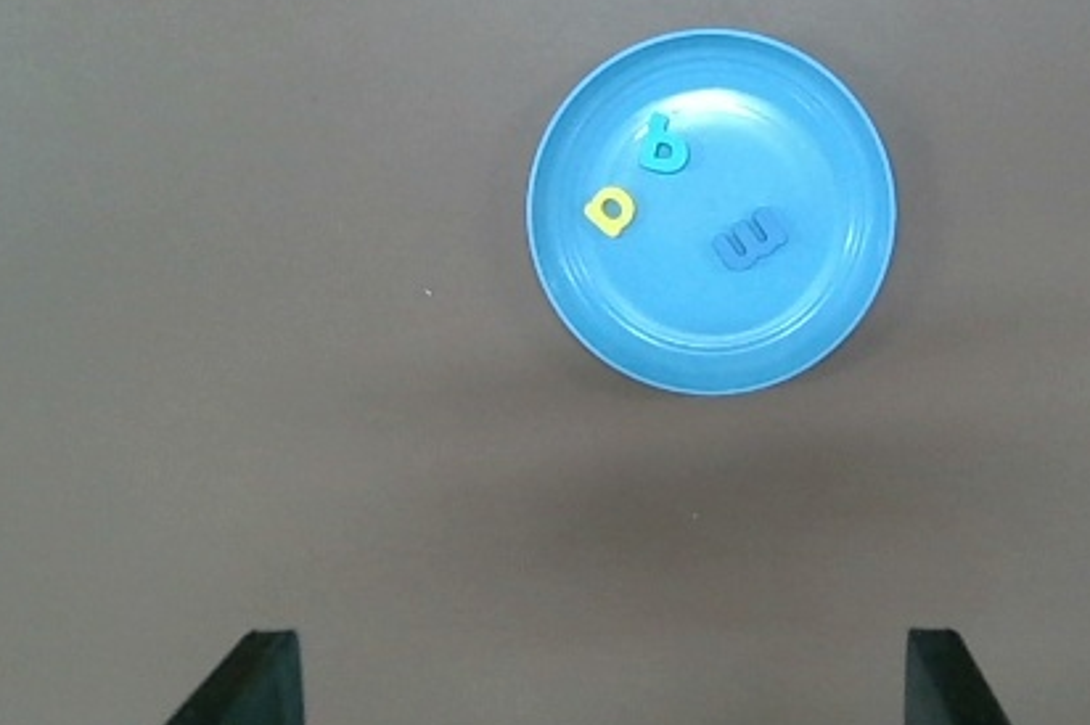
Let me know whether the blue plate exceeds 100 mm in width.
Answer: Yep
Where along the depth axis is the blue plate, counting from the camera?
Answer: The distance from the camera to the blue plate comes out to 565 mm.
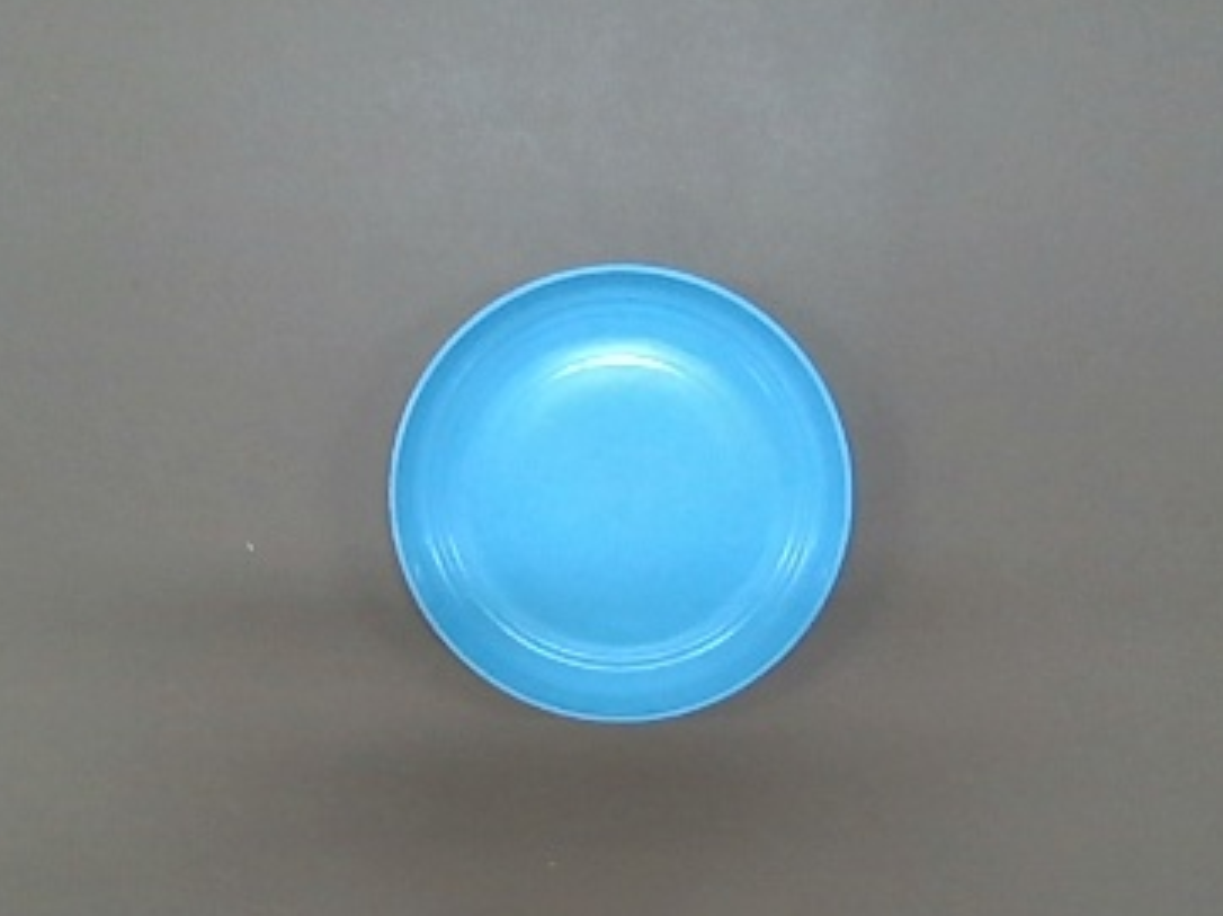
Where along the depth axis is the blue plate, counting from the camera?
Answer: The distance from the camera to the blue plate comes out to 574 mm.
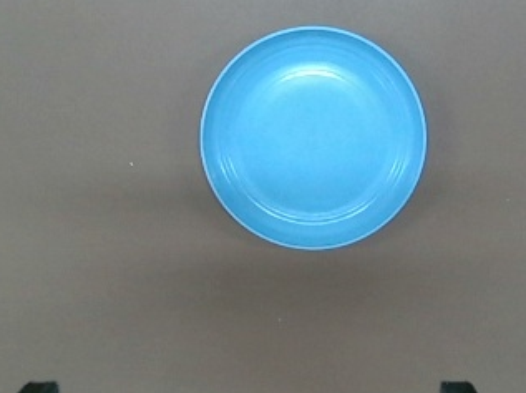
Where along the depth axis is the blue plate, counting from the camera?
Answer: The distance from the camera to the blue plate comes out to 577 mm.
